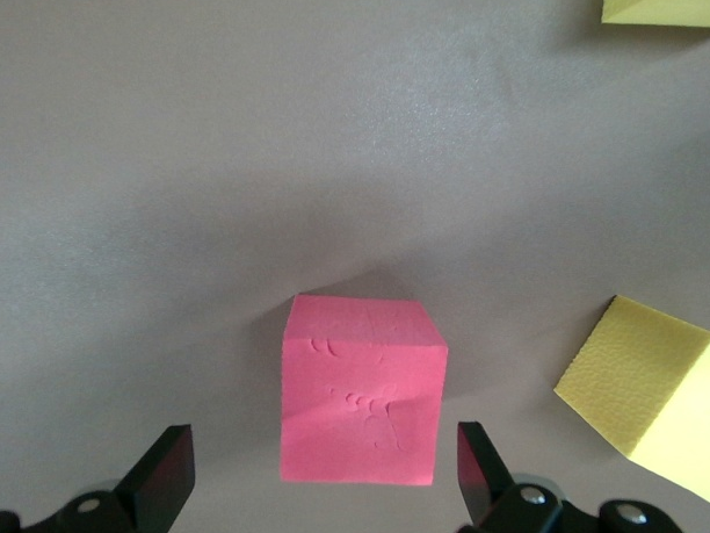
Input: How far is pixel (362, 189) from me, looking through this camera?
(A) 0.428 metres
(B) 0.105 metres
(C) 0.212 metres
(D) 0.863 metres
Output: C
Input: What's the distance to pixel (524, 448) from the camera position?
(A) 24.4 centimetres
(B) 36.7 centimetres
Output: A
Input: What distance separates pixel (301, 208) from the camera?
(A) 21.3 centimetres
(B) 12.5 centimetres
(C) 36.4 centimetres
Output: A
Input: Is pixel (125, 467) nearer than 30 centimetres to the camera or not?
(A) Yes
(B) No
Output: A
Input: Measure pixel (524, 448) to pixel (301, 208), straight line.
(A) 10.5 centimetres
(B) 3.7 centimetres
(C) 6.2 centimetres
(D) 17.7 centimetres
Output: D
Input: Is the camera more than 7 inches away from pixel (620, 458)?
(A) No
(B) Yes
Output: B
